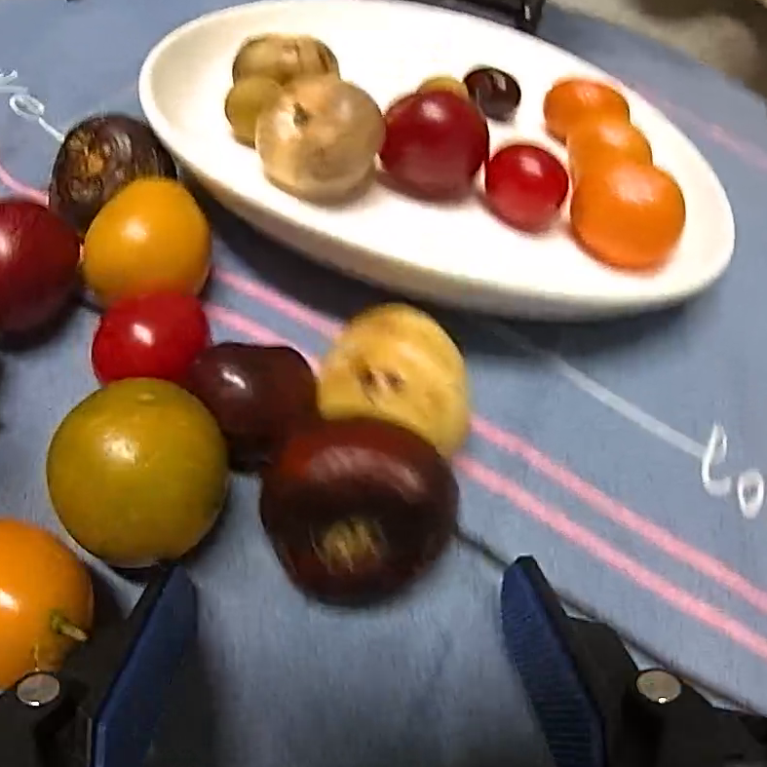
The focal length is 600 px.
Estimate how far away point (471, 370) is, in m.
0.173
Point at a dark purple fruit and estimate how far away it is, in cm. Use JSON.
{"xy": [105, 152], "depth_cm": 16.9}
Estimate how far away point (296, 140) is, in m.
0.180
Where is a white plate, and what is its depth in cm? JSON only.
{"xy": [187, 64], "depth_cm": 22.1}
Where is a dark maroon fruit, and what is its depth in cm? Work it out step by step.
Position in the image: (360, 500)
Edge pixels: (273, 547), (447, 463)
Span in pixels = √((447 - 273)² + (547 - 463)²) = 193 px
Actual span ≈ 3.8 cm
Depth = focal length × actual span / span in pixels = 600 × 3.8 / 193 = 11.8 cm
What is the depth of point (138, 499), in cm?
10.6
